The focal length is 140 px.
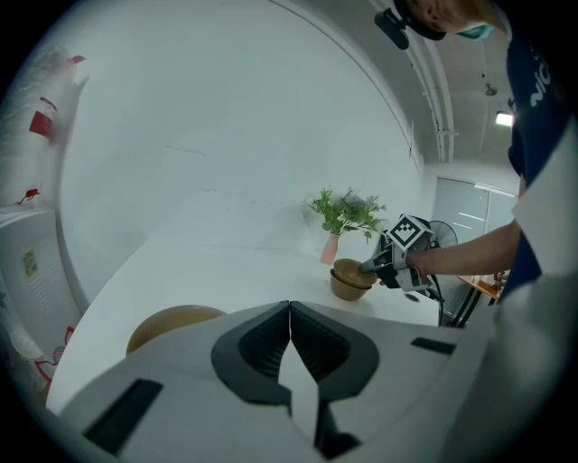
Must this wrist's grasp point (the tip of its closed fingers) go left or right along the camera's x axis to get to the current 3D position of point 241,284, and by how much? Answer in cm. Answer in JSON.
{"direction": "left", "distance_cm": 11.7}

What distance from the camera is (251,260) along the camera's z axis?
1.393 feet

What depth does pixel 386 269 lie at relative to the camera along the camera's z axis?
0.944 feet

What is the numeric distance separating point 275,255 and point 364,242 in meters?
0.840

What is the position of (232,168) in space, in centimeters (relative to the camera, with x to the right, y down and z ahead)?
(-19.5, -21.9, 42.4)

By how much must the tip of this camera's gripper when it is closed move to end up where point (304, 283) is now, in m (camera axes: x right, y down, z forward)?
(0.036, 0.091, 0.258)

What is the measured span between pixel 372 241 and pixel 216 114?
1359 mm

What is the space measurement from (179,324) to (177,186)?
41.1 cm

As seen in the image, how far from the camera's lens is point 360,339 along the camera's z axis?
0.172ft

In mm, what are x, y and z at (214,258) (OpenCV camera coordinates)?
(-222, 77, 371)

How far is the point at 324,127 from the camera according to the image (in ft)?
1.872

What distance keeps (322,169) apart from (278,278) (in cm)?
54.3

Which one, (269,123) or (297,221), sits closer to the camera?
(269,123)

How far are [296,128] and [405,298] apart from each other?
0.789 m

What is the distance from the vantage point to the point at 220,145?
38.1cm

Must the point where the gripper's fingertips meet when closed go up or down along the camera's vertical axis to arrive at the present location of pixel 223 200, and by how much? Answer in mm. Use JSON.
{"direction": "up", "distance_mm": 164}

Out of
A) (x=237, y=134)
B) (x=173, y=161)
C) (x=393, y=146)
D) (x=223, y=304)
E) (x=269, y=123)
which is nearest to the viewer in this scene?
(x=223, y=304)

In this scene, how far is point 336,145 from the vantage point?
2.087ft

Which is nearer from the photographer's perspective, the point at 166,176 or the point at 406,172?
the point at 166,176

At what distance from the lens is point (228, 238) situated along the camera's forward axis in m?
0.481

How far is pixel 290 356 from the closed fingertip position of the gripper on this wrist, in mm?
127

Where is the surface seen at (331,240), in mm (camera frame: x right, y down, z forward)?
(176, 32, 549)

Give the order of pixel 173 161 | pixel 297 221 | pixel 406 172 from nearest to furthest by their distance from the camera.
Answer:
pixel 173 161
pixel 297 221
pixel 406 172

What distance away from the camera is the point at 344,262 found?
1.192 feet

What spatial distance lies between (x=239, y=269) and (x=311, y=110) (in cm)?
72.8

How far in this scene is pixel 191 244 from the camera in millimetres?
403

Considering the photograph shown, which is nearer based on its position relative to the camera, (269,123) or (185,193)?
(185,193)
